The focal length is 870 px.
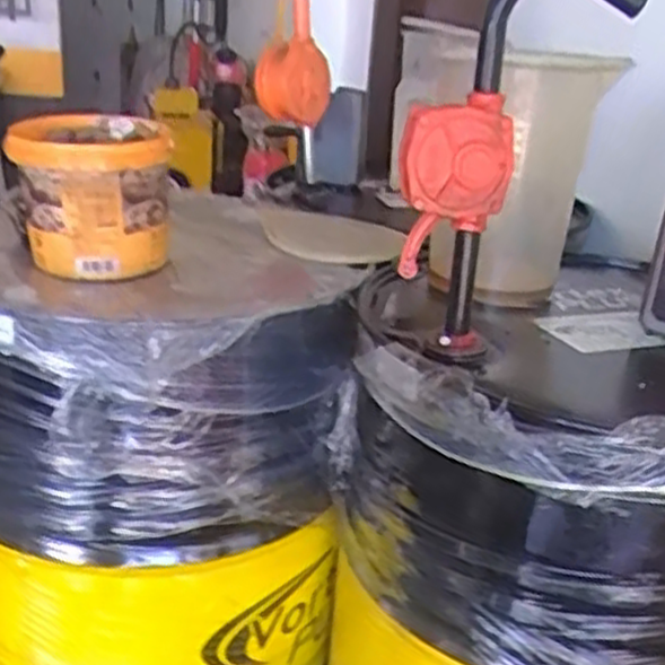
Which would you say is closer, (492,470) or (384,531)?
(492,470)

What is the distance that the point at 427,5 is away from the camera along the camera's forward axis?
2.61 metres

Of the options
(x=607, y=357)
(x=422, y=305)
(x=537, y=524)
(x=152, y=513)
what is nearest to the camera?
(x=537, y=524)

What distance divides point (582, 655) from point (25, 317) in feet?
2.11

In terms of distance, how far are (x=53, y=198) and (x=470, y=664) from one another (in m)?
0.67

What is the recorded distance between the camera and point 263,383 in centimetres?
98.0

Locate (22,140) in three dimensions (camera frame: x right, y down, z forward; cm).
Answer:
(-34.6, -21.3, 99.7)

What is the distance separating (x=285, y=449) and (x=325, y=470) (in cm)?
8.5

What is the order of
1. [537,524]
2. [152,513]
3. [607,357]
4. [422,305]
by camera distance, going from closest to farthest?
[537,524], [607,357], [152,513], [422,305]

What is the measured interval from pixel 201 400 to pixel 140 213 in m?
0.24

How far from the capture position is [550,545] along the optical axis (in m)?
0.78

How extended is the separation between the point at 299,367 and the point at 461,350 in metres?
0.21

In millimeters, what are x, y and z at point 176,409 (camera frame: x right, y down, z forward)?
(-165, 82, 930)

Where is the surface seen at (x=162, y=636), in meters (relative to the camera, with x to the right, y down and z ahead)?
(-0.203, 0.361, 1.026)

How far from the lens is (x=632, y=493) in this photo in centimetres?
73.2

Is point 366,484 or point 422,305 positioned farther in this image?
point 422,305

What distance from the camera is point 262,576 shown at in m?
1.06

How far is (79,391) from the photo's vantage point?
914 mm

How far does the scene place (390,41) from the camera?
257.5 centimetres

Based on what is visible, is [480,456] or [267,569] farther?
[267,569]

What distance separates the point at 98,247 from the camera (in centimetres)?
100.8

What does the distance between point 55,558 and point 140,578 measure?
0.10m

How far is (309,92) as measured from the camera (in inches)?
56.32
